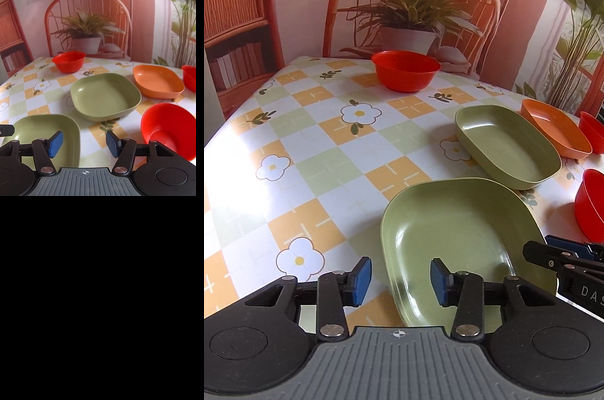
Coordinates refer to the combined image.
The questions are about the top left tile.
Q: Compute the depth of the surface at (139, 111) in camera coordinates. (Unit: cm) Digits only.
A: 27.0
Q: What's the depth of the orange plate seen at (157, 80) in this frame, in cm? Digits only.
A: 36.1
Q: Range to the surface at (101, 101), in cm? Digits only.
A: 29.3
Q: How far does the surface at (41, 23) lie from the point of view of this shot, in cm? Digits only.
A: 50.3
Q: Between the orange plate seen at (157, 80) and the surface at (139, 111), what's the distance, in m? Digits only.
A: 0.157
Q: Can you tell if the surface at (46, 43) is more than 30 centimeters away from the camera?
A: yes
